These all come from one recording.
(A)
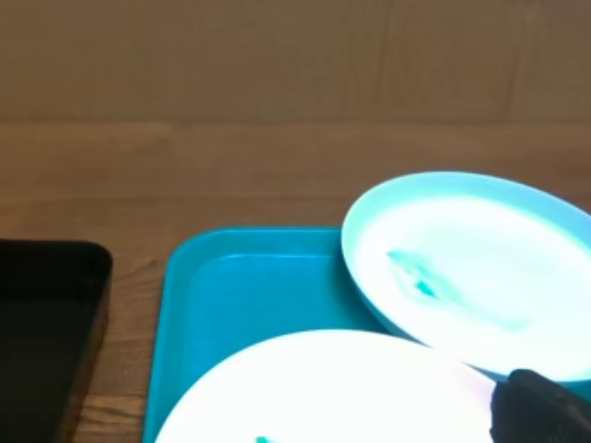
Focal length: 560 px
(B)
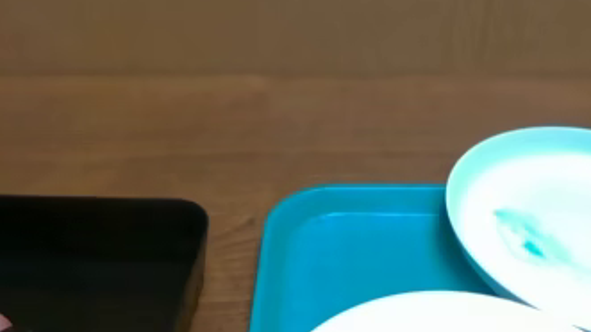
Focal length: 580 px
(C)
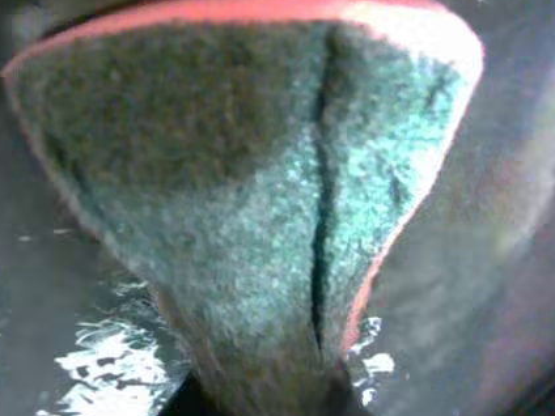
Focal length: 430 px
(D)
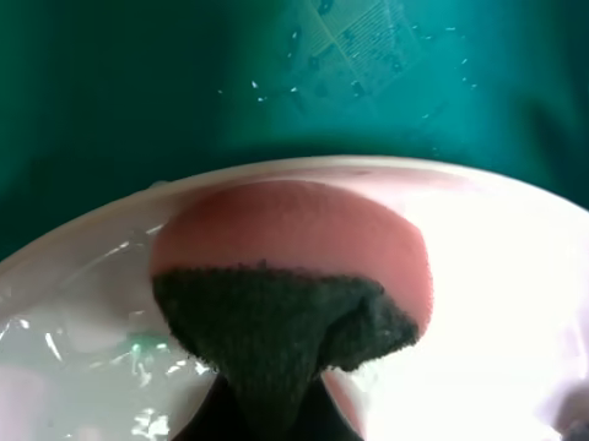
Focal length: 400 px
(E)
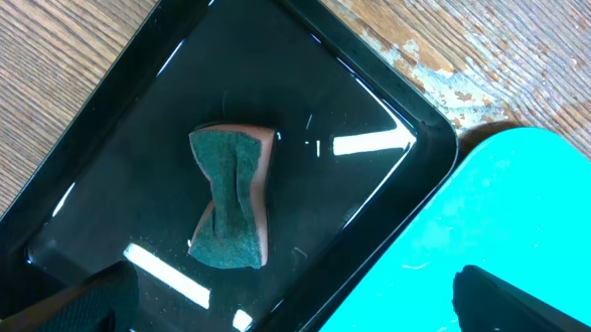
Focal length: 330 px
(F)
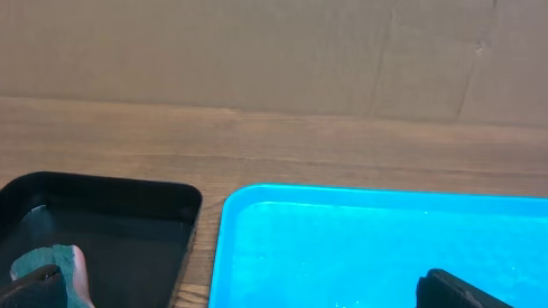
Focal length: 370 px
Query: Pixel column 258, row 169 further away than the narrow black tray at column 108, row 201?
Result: yes
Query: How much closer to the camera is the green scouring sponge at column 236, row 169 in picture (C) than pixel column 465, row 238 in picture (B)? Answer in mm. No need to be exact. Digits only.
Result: 286
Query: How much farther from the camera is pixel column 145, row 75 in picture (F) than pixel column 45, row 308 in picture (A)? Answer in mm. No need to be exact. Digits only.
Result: 262
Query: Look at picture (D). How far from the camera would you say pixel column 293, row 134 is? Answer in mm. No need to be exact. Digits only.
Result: 75
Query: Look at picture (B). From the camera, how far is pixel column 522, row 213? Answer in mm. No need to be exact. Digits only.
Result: 374
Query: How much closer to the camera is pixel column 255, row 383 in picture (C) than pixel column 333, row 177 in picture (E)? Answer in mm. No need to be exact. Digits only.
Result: 168
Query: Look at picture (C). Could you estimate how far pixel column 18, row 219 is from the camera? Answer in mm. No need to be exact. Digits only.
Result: 71
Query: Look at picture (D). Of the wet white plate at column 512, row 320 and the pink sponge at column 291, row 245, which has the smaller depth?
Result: pink sponge
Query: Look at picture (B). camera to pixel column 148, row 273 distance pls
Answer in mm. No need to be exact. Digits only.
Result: 352
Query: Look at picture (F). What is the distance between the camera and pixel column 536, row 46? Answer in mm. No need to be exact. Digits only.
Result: 583
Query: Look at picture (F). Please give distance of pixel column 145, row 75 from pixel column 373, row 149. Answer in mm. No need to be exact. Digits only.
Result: 385
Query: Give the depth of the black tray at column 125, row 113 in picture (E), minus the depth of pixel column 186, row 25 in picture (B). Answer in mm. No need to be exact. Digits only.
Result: -386
